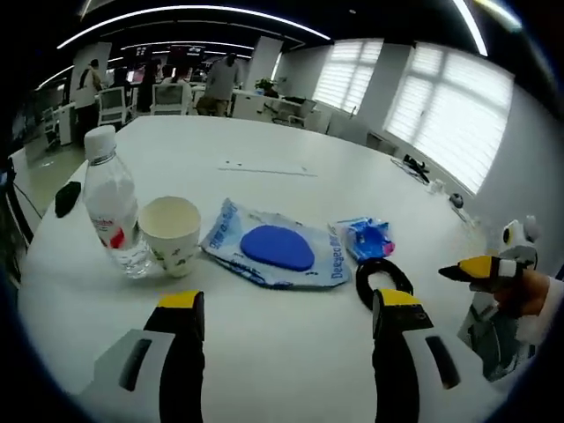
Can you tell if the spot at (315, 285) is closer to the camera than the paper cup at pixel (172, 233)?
No.

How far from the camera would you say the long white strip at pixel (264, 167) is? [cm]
49.0 cm.

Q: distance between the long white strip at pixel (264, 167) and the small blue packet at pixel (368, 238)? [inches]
12.4 in.

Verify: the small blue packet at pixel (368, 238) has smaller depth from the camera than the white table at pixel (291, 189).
Yes.

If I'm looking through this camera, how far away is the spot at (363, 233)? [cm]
34.9 cm.

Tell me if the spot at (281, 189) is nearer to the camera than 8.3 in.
No.

